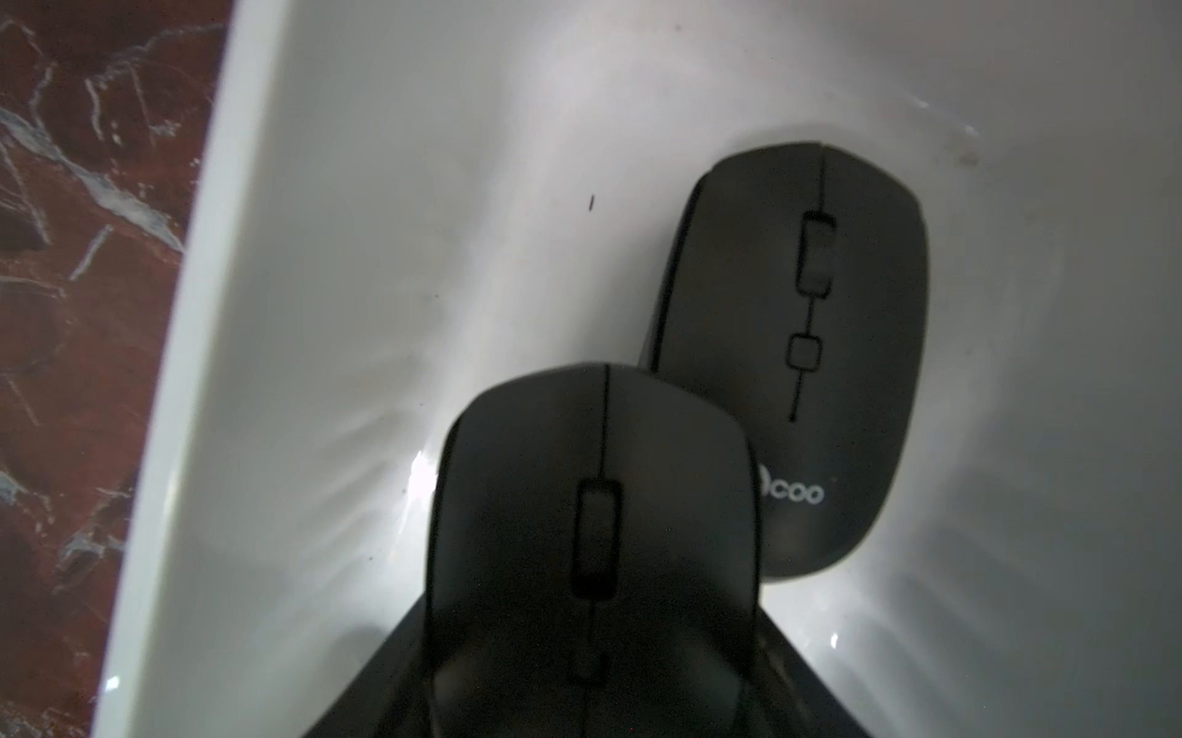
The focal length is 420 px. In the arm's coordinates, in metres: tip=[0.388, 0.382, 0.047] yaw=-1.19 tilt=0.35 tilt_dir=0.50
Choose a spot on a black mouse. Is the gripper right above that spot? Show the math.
Black mouse: at (785, 331)
Spot straight below the gripper: (589, 534)
Error right in the picture: about 0.043 m
Error up in the picture: about 0.058 m
Picture right, in the arm's axes = (cos(yaw), sin(yaw)) = (cos(-1.19), sin(-1.19)) = (0.372, -0.928)
Picture up, in the arm's axes = (-sin(yaw), cos(yaw)) = (0.928, 0.372)
Move = error right * picture right + error up * picture up = 0.043 * (0.372, -0.928) + 0.058 * (0.928, 0.372) = (0.070, -0.018) m
Target = tip + move = (0.388, 0.382) + (0.070, -0.018) = (0.458, 0.364) m
Distance to move = sqrt(0.070^2 + (-0.018)^2) = 0.072 m
Lined up (within 0.02 m)? 0.072 >= 0.02, so no
